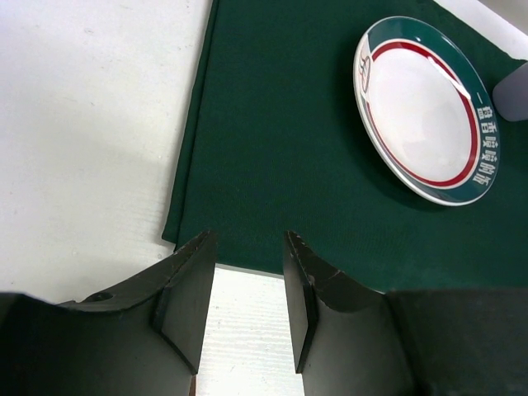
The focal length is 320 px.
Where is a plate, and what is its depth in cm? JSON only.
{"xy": [421, 108], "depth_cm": 33.2}
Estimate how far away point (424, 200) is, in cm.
31.1
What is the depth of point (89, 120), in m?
0.210
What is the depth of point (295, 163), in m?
0.261
